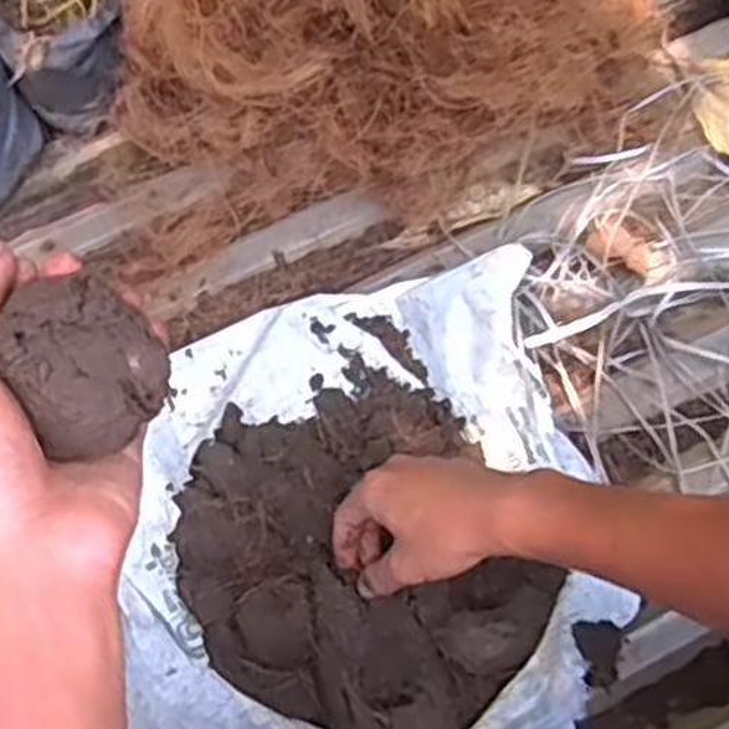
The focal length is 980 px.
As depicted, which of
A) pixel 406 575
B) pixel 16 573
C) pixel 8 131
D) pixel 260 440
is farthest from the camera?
pixel 8 131

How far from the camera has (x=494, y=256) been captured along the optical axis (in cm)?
70.9

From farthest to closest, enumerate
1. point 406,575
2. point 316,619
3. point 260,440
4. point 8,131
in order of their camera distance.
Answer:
1. point 8,131
2. point 260,440
3. point 316,619
4. point 406,575

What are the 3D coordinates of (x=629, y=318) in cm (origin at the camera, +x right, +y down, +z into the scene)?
(20.7, -3.7, 77.2)

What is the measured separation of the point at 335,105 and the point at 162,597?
0.385m

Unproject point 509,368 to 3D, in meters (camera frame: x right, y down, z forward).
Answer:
(0.103, 0.002, 0.704)

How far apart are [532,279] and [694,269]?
13.0cm

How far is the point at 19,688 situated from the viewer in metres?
0.297

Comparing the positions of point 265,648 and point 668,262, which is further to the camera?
point 668,262

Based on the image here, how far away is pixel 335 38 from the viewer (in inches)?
28.45

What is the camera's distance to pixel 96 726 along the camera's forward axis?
306 mm

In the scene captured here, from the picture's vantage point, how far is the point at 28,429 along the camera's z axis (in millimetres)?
330

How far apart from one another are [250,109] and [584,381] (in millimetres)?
331

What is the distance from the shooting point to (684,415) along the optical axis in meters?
0.766

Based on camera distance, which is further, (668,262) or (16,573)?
(668,262)

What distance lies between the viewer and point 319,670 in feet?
2.070

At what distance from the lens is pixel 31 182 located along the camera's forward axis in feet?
2.706

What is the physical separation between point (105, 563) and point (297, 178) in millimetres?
536

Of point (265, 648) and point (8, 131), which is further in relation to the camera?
point (8, 131)

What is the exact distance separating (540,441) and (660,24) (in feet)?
1.271

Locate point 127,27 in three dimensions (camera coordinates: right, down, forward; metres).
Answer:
(-0.187, -0.266, 0.762)

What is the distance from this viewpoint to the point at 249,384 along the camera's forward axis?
728mm

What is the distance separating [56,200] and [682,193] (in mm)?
528
